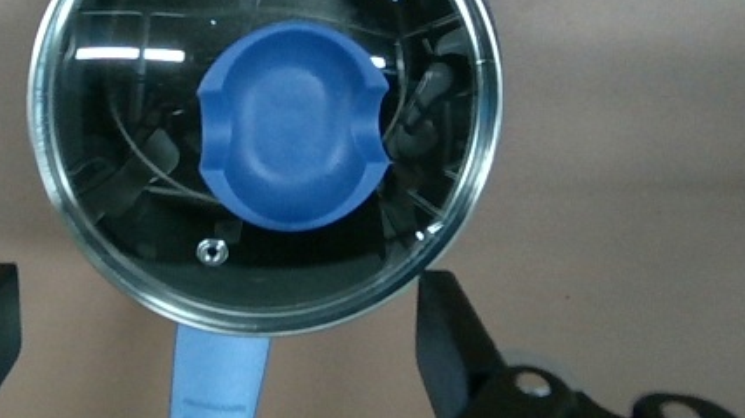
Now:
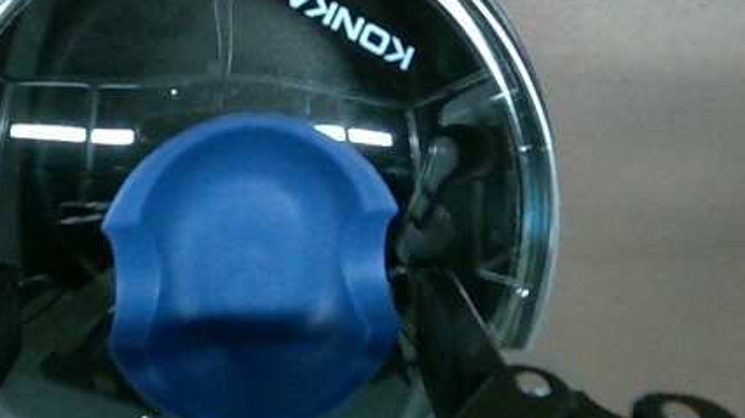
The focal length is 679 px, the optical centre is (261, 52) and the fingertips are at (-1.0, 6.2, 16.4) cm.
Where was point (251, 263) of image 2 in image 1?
[291, 121]
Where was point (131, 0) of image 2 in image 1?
out of view
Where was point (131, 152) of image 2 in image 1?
[182, 67]
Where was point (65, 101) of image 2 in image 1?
[126, 27]
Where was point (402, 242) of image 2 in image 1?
[391, 140]
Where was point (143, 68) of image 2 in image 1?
[188, 2]
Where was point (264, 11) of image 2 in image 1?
out of view
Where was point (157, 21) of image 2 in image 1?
out of view
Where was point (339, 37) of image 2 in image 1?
out of view
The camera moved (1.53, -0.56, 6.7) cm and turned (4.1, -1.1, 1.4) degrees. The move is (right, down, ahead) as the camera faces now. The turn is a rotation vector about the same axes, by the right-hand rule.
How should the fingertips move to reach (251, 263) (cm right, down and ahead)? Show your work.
In image 1: (291, 121)
Lens distortion: small
Without the rotation = (291, 121) rotated by (-4.1, 1.1, -1.4) degrees = (307, 170)
Disparity in y = 170 - 263 = -93 px
Pixels from centre = 170 - 52 = 118 px
Depth = (focal length × move down - pixels from centre × move ahead) / disparity = (679 × (-0.56) - 118 × 6.7) / (-93) = (-380.24 - 790.6) / (-93) = -1170.84 / (-93) = 12.6 cm
Right of the camera = (x - centre x) × depth / focal length = (251 - 261) × 12.6 / 679 = -0.2 cm
Down from the camera = (y - centre y) × depth / focal length = (263 - 52) × 12.6 / 679 = 3.9 cm
Offset = (right, down, depth) - fingertips = (-0.2, 3.9, 12.6) - (-1.0, 6.2, 16.4) = (0.8, -2.3, -3.8) cm
Between the fingers? no
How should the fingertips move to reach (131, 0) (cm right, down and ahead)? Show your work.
In image 1: out of view, so can't triangulate
Estimated depth ≈ 17.9 cm
Right of the camera = (x - centre x) × depth / focal length = (131 - 261) × 17.9 / 679 = -3.4 cm
Down from the camera = (y - centre y) × depth / focal length = (0 - 52) × 17.9 / 679 = -1.4 cm
Offset = (right, down, depth) - fingertips = (-3.4, -1.4, 17.9) - (-1.0, 6.2, 16.4) = (-2.4, -7.6, 1.5) cm
Between the fingers? no
